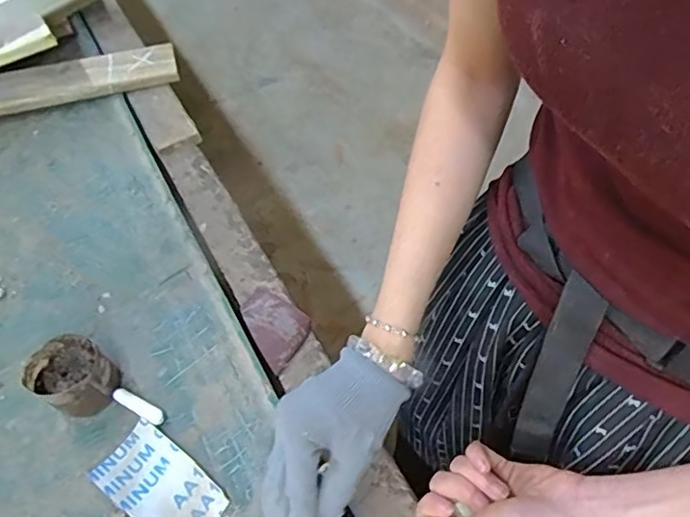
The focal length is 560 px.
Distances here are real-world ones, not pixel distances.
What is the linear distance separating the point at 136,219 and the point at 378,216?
1.007m

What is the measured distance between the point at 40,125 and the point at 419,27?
1630 millimetres

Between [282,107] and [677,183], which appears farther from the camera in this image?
[282,107]

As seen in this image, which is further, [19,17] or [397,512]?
[19,17]

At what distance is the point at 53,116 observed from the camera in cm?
66.7

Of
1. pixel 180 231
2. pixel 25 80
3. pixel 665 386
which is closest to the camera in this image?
pixel 665 386

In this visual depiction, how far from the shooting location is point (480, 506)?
335mm

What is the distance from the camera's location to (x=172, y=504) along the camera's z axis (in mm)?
415

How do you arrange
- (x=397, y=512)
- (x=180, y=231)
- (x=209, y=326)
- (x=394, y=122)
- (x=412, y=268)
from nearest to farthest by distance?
(x=412, y=268) → (x=397, y=512) → (x=209, y=326) → (x=180, y=231) → (x=394, y=122)

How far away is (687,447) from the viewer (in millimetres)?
294

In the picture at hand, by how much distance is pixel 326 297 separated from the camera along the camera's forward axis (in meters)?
1.393

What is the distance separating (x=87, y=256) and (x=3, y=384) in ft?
0.437

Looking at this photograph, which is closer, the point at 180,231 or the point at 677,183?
the point at 677,183

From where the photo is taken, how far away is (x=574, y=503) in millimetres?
304

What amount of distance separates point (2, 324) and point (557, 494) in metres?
0.481

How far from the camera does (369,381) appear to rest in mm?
356

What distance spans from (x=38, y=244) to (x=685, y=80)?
22.43 inches

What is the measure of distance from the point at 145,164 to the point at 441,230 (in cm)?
37.0

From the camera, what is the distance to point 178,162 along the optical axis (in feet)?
2.070

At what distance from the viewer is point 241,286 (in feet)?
1.757

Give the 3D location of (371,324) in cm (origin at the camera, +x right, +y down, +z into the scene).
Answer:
(1.8, 4.5, 37.3)

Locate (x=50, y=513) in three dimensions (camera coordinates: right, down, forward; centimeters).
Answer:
(-21.5, 18.8, 42.1)

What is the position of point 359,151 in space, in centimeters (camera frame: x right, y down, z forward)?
(4.8, -32.5, 170.2)
